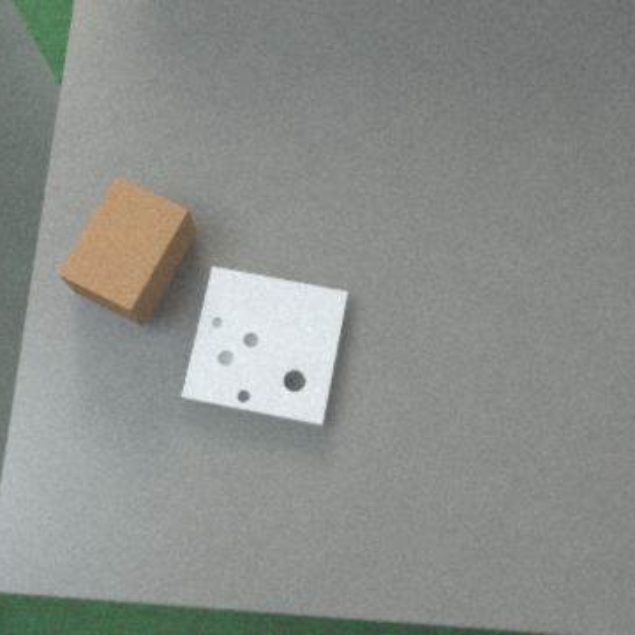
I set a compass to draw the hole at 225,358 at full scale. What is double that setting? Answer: 0.6 inches.
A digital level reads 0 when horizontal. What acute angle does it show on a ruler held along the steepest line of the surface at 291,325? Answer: 0 degrees.
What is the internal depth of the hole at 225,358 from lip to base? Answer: 0.3 inches.
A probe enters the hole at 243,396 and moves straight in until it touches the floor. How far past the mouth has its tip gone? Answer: 0.5 inches.
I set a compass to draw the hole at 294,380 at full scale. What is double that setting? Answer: 0.9 inches.
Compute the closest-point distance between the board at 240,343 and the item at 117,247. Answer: 1.4 inches.
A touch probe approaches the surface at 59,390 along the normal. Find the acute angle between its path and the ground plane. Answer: 90 degrees.
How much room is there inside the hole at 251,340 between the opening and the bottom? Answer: 0.3 inches.
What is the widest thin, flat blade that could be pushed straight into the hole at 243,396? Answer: 0.5 inches.
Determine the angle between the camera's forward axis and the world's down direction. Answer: 15 degrees.
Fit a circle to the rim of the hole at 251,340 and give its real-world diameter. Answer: 0.6 inches.
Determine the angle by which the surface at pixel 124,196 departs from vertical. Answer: 90 degrees.
